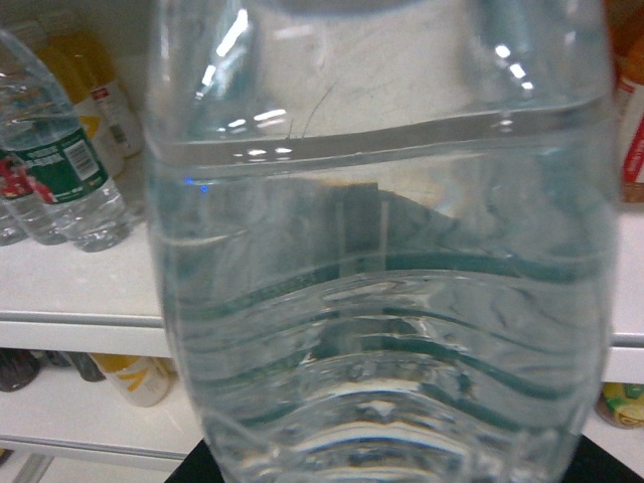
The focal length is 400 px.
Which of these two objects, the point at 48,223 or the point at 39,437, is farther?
the point at 39,437

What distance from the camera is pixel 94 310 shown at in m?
0.35

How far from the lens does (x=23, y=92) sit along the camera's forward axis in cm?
31.8

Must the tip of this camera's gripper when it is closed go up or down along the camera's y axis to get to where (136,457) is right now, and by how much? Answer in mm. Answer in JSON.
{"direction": "down", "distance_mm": 265}

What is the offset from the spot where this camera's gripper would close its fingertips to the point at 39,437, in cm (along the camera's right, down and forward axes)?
(-44.2, 25.6, 50.0)

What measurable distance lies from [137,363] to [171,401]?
0.10 m

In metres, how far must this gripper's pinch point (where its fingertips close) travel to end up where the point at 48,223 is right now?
0.43

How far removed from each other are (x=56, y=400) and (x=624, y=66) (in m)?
0.82

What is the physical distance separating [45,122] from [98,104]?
0.18 meters

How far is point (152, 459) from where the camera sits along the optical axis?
55.3 cm

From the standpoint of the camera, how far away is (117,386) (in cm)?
55.6

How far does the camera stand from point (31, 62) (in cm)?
31.5

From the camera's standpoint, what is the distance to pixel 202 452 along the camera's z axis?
131mm

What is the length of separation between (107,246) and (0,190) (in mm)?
102

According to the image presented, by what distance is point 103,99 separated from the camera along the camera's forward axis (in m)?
0.50

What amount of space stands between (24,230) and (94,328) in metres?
0.19

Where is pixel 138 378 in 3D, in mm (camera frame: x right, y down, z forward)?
(-266, 179, 561)

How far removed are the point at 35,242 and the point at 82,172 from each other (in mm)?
141

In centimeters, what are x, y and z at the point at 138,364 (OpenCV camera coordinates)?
(-26.3, 15.7, 55.5)

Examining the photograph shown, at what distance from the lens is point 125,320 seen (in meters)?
0.34

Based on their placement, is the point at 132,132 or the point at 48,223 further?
the point at 132,132

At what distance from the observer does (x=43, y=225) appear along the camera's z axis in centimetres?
41.2

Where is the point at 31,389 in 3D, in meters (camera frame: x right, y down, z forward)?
(-0.492, 0.230, 0.665)
